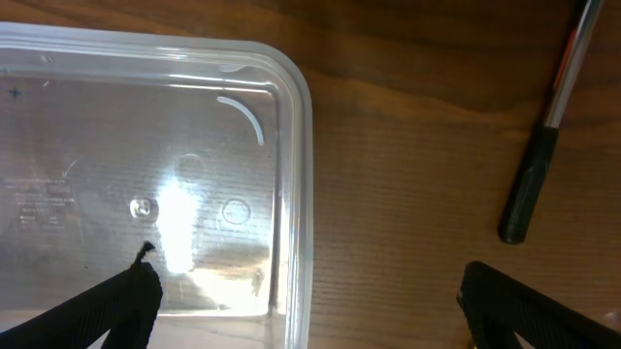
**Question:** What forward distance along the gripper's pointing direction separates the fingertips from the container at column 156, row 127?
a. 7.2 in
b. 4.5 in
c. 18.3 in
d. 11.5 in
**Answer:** b

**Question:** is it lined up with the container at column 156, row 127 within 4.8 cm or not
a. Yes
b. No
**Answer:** b

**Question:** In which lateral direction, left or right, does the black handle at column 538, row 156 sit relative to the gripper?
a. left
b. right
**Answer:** b

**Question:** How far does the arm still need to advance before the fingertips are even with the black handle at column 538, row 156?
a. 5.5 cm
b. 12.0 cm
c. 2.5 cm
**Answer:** b

